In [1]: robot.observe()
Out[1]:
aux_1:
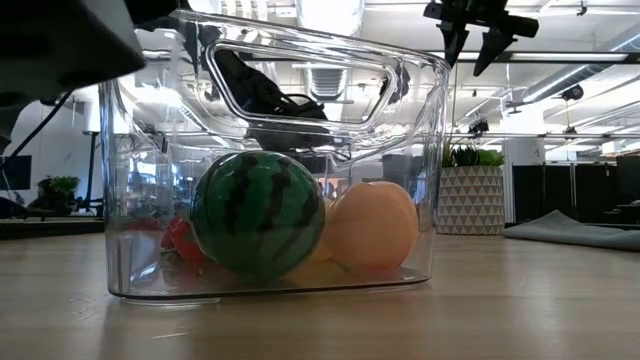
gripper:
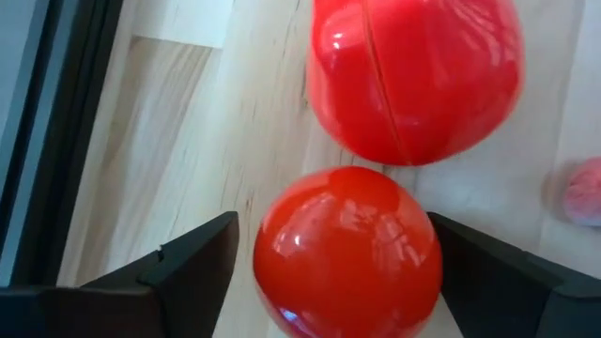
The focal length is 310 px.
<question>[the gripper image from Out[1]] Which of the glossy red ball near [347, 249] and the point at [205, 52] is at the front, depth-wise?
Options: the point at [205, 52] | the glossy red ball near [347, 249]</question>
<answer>the glossy red ball near [347, 249]</answer>
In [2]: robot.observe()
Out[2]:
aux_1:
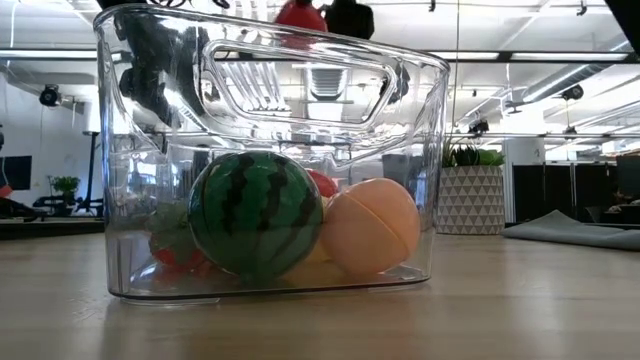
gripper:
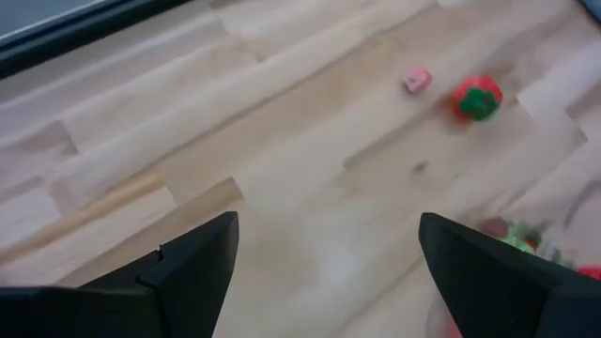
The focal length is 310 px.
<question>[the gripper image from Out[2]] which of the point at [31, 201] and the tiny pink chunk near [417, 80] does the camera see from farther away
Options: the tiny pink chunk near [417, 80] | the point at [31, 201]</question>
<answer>the tiny pink chunk near [417, 80]</answer>
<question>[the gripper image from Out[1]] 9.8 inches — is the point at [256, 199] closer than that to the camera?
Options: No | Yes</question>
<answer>Yes</answer>
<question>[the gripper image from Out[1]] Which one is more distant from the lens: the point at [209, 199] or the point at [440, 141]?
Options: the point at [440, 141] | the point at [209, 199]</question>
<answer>the point at [209, 199]</answer>
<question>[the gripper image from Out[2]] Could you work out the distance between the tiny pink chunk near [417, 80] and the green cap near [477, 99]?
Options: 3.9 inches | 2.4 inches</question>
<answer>2.4 inches</answer>
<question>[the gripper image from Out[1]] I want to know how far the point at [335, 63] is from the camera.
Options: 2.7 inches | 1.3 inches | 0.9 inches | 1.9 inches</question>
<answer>2.7 inches</answer>
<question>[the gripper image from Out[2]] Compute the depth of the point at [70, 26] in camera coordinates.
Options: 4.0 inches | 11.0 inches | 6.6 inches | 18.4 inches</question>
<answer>11.0 inches</answer>
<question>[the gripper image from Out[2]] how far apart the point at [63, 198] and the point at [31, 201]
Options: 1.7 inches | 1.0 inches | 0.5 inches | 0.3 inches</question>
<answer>1.0 inches</answer>
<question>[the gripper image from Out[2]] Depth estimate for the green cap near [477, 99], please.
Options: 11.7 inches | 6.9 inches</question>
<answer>11.7 inches</answer>
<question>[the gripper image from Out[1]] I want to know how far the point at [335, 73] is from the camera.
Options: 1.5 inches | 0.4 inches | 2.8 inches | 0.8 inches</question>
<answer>2.8 inches</answer>
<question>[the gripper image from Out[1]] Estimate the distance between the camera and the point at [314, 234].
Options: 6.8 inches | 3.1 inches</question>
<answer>3.1 inches</answer>
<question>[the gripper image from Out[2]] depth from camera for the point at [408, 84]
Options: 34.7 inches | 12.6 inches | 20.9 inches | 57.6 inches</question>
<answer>12.6 inches</answer>
